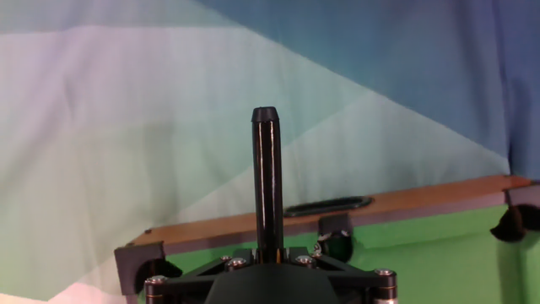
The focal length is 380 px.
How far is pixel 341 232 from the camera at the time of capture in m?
0.334

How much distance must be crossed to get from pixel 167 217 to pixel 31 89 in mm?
181

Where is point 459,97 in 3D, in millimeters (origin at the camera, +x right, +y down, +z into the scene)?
(174, -56, 357)

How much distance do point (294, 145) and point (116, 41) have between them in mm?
197

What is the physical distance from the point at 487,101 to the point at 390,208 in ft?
0.488

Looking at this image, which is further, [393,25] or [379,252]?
[393,25]

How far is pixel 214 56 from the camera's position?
0.364m

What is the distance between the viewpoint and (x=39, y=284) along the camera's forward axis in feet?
1.266

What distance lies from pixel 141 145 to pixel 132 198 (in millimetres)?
53

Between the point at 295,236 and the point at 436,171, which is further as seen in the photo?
the point at 436,171

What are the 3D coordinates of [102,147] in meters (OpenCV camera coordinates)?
(-0.167, -0.010, 0.374)

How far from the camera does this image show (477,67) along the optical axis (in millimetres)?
354

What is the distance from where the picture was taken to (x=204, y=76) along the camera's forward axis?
1.201 ft

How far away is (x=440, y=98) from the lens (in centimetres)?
35.8

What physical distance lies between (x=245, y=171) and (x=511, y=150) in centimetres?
25.1

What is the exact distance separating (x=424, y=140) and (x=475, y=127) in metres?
0.048

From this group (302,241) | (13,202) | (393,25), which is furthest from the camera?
(13,202)

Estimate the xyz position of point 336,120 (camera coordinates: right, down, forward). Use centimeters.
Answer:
(6.0, -3.5, 36.3)

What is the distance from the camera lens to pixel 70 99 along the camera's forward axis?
372 millimetres

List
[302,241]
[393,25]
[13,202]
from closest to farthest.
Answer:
[302,241] → [393,25] → [13,202]

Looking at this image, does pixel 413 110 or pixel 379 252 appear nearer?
pixel 379 252

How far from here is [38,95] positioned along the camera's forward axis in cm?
37.3

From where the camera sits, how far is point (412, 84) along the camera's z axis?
14.11 inches
